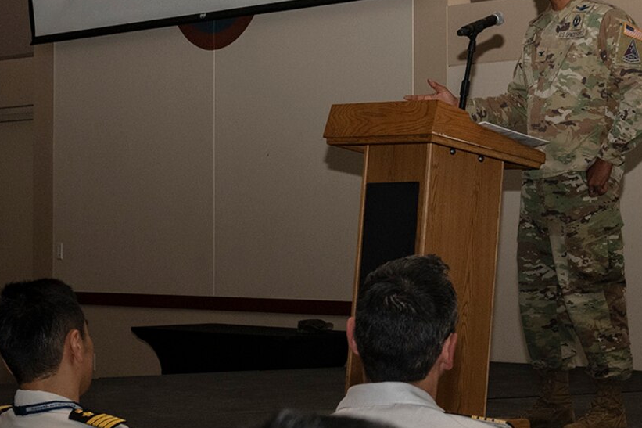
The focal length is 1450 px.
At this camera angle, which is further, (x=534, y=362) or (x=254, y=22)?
(x=254, y=22)

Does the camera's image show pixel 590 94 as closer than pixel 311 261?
Yes

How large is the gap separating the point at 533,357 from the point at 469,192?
62 centimetres

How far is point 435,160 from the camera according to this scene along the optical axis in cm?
372

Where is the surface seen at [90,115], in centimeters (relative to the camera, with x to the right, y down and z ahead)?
(-142, -60, 888)

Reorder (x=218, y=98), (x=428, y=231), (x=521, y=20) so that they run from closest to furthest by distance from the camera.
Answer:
(x=428, y=231) → (x=521, y=20) → (x=218, y=98)

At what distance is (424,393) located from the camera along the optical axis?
7.93ft

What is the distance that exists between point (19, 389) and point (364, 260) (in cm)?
123

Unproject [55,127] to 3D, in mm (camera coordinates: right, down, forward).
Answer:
(-1675, -549, 9142)

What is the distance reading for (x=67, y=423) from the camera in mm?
2809

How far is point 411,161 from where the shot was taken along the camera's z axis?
3791 mm

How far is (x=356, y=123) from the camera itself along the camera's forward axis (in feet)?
12.7

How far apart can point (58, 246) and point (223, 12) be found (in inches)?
83.3

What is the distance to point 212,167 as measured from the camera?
8.16 meters

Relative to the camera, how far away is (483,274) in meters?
3.94

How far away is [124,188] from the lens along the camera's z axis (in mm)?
8655

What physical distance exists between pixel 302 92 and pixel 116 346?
6.84 ft

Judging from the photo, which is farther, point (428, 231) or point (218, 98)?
point (218, 98)

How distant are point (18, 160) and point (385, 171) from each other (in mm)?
6168

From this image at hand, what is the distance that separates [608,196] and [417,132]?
2.29ft

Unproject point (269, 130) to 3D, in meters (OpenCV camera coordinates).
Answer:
(-0.28, -0.45, 7.85)

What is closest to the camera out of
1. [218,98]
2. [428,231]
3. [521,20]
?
[428,231]

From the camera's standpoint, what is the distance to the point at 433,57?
7051 millimetres
